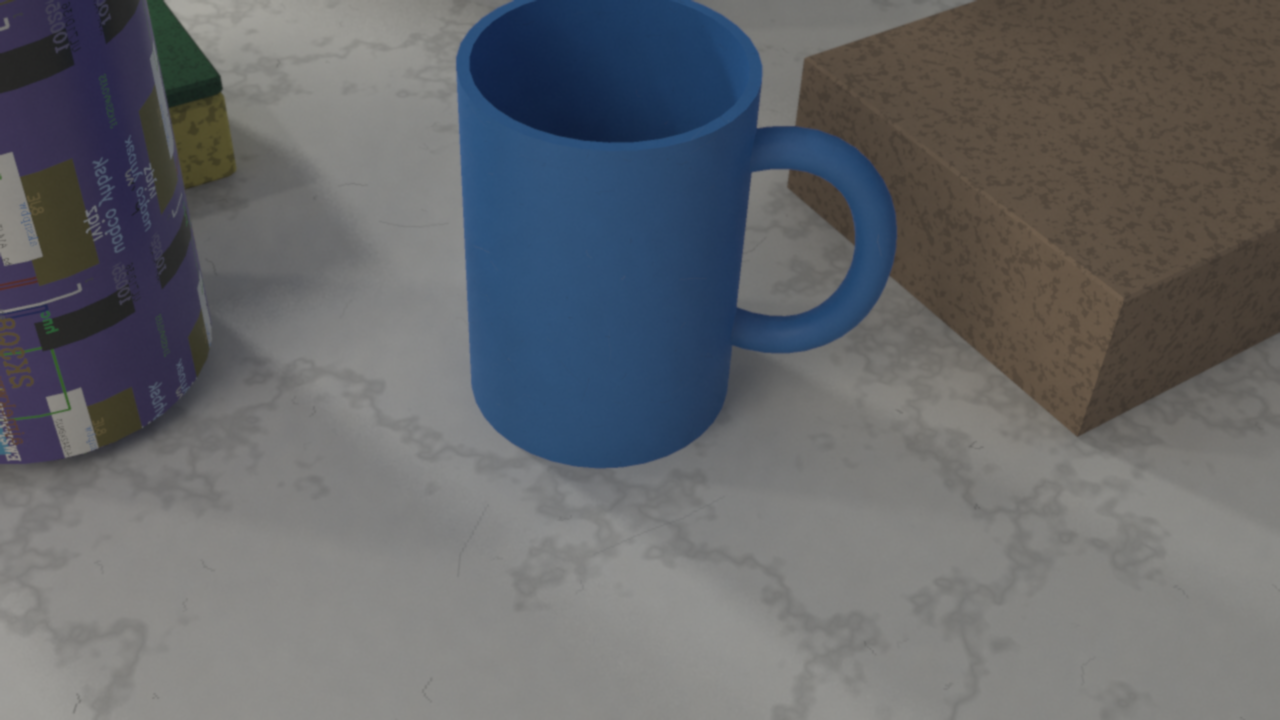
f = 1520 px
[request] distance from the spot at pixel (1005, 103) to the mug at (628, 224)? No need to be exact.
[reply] 15 cm
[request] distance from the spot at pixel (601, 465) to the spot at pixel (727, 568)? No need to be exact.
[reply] 4 cm
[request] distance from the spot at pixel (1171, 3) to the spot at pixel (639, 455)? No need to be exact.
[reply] 23 cm
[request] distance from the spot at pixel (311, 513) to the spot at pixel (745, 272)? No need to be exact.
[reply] 15 cm
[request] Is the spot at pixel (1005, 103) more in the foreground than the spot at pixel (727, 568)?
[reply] no
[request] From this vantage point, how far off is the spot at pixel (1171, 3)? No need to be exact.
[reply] 47 cm
